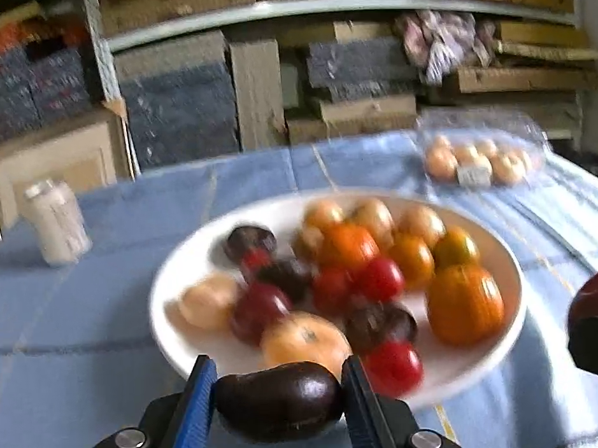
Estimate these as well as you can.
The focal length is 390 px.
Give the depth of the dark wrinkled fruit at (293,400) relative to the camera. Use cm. Estimated at 10.8 centimeters.
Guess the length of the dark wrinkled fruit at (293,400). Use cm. Best guess, 3.6 centimeters.
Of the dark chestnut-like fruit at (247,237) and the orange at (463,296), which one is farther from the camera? It's the dark chestnut-like fruit.
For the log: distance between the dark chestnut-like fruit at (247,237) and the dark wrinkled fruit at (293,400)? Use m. Approximately 0.234 meters.
